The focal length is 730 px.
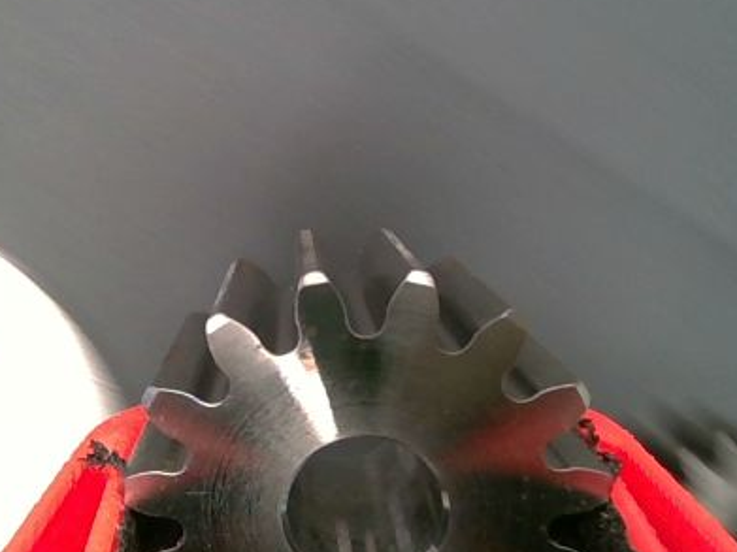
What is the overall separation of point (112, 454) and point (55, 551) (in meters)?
0.012

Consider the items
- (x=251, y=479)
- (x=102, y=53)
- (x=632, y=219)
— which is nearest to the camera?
(x=251, y=479)

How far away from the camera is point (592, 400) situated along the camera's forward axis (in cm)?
19.0

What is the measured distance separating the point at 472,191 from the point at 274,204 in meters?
0.048

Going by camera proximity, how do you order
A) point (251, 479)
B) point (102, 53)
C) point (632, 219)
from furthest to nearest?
point (632, 219), point (102, 53), point (251, 479)

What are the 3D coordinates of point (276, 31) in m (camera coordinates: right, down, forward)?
(-0.021, -0.056, 0.162)

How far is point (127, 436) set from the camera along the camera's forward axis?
0.261ft

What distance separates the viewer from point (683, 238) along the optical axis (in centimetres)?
19.1

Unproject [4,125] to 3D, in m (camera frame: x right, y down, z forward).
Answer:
(-0.081, -0.033, 0.151)

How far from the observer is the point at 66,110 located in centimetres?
15.4

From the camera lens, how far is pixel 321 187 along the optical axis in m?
0.169

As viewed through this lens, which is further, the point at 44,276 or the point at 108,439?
the point at 44,276

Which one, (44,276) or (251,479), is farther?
(44,276)

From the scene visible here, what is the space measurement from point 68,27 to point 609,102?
0.129 m

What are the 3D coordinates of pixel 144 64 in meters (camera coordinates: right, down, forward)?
(-0.051, -0.048, 0.156)

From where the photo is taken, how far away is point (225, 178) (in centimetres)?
16.4

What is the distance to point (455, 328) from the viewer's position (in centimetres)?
7.6

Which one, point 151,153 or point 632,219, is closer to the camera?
point 151,153

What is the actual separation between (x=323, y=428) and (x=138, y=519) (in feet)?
0.073

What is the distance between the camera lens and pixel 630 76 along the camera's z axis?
0.598 ft

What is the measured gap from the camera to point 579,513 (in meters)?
0.080

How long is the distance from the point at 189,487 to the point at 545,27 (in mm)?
145

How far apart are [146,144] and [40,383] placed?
59mm
